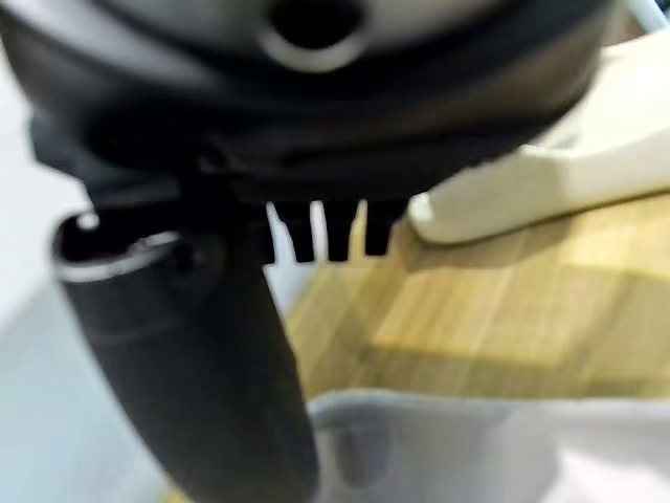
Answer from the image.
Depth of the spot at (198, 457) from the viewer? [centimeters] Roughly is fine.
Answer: 7 cm.
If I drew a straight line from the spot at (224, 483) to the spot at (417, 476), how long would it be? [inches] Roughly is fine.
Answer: 3 in.
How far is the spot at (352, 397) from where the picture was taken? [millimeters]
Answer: 142 mm.
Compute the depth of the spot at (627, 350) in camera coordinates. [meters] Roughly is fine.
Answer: 0.13 m.
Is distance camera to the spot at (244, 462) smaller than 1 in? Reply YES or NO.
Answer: NO.
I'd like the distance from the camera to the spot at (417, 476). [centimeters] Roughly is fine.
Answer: 12 cm.
